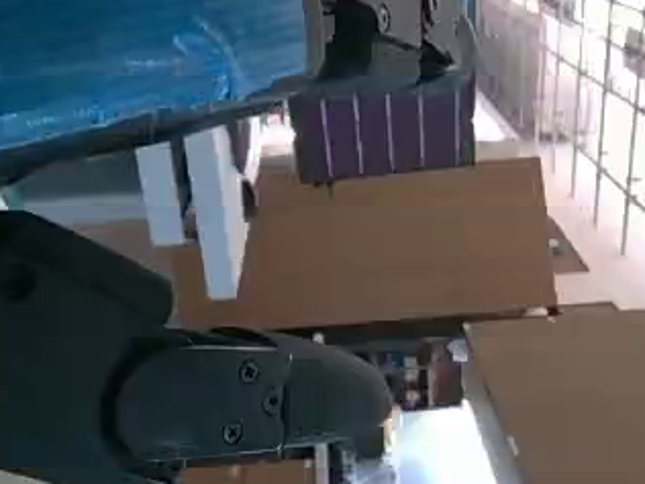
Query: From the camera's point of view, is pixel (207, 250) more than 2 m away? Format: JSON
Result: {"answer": false}
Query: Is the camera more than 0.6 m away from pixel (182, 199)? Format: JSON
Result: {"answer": true}
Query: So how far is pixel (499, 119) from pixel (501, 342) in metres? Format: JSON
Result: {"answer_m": 2.44}
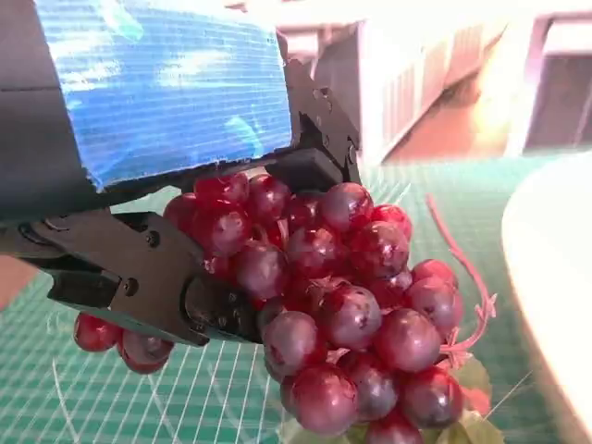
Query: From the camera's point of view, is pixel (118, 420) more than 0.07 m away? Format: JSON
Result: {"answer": true}
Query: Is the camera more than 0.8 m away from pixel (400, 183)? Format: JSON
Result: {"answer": false}
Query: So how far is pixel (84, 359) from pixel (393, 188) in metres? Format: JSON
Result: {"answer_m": 0.25}
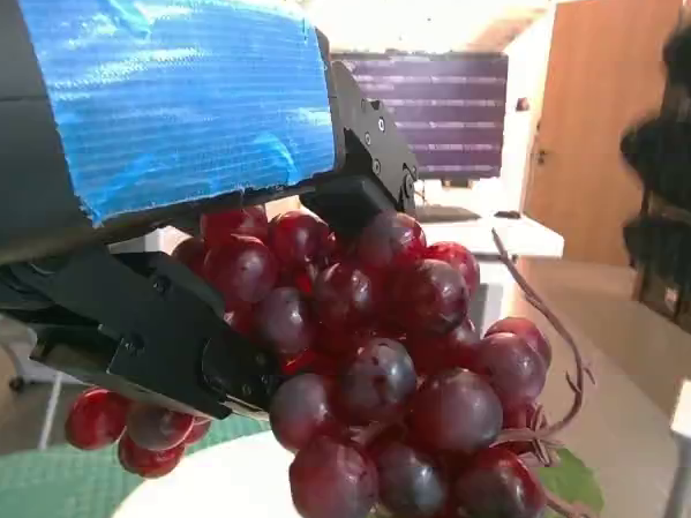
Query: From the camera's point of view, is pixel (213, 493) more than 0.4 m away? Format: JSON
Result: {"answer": false}
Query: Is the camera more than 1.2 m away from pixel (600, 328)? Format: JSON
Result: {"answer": true}
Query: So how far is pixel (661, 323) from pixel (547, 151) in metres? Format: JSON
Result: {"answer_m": 1.34}
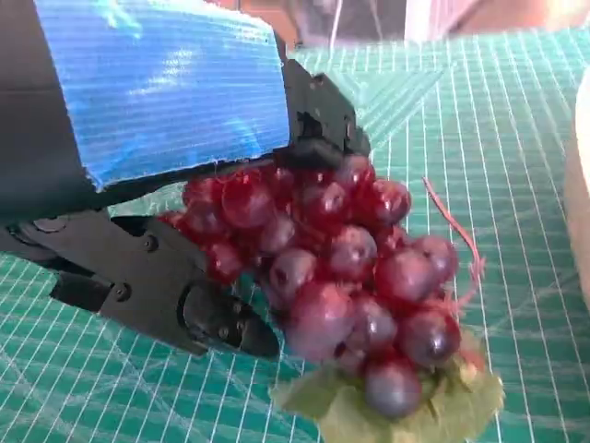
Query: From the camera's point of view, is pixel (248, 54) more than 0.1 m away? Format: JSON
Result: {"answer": false}
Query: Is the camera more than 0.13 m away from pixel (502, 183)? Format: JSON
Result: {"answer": true}
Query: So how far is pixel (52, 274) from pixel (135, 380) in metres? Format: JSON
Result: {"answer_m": 0.09}
